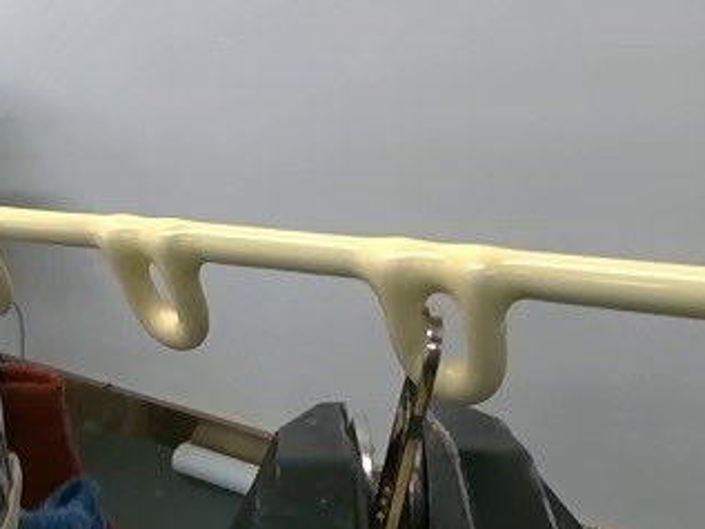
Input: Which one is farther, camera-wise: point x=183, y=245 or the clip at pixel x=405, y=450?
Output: point x=183, y=245
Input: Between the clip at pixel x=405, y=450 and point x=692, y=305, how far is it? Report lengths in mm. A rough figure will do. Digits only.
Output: 35
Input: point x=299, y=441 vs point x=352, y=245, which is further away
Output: point x=352, y=245
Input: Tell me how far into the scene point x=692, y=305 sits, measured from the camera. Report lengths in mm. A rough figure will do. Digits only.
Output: 95
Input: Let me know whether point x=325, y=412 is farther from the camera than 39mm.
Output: yes
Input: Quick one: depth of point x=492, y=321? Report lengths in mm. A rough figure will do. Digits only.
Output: 101
